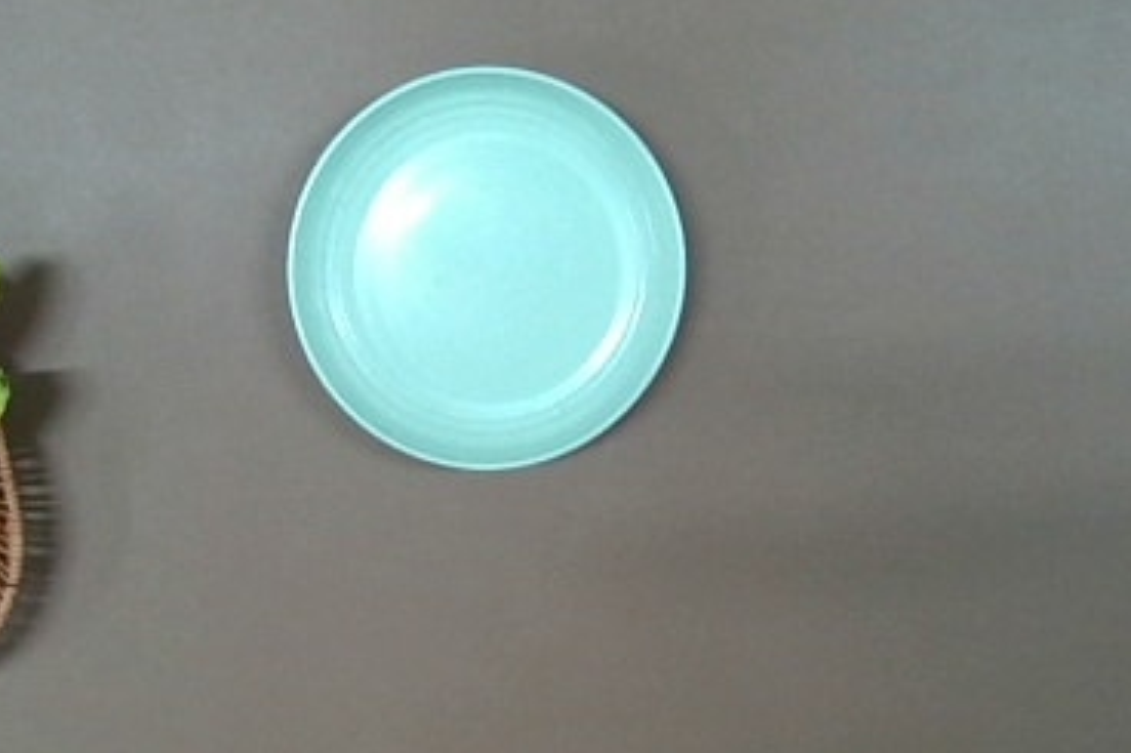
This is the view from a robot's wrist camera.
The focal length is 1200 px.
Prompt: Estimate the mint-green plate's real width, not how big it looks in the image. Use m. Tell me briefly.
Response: I'd put it at 0.196 m.

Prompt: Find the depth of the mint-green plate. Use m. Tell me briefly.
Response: Roughly 0.608 m from the viewpoint.

